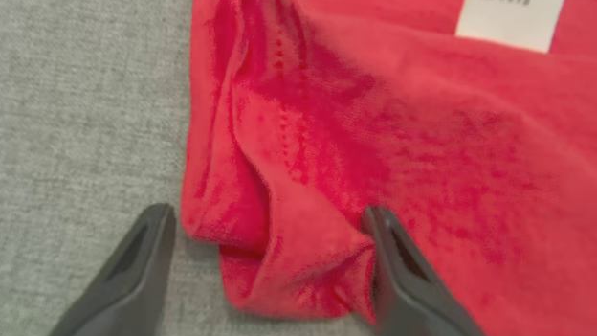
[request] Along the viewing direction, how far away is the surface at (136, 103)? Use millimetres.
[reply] 109 mm.
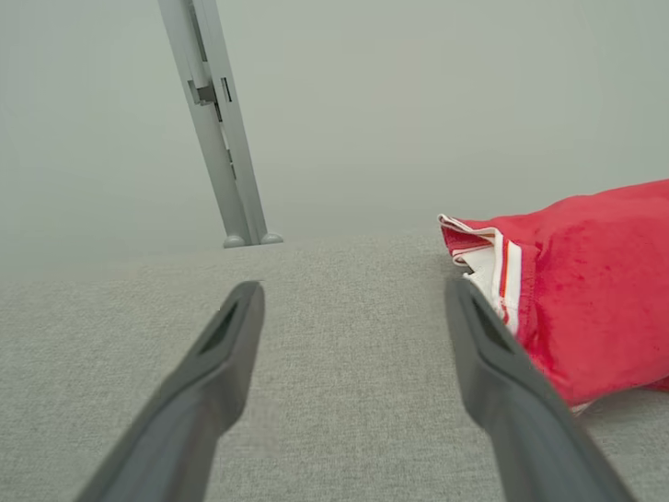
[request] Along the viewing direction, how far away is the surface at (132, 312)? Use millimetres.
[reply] 382 mm.
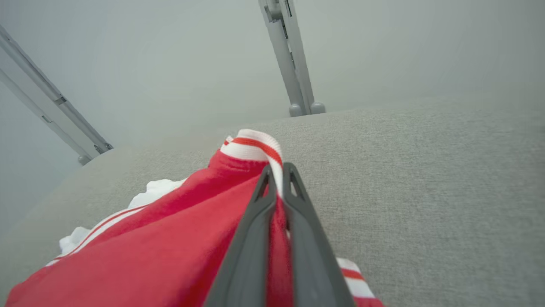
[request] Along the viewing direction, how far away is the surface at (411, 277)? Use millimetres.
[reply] 126 mm.
